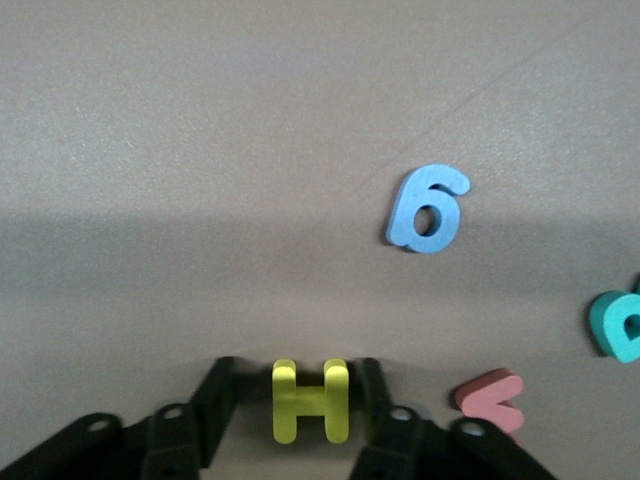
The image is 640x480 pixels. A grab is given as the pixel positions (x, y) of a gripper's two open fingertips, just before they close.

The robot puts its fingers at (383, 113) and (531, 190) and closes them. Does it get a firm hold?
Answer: No

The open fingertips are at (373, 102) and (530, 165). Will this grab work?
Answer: No

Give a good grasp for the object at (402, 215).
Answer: [[366, 189], [482, 226]]

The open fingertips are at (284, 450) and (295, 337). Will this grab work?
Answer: Yes

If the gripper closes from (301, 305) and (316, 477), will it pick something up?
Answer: Yes

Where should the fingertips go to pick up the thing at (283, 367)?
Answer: [[247, 394], [374, 393]]

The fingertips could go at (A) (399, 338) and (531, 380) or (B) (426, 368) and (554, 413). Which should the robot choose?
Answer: B

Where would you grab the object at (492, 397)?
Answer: [[444, 429], [536, 356]]

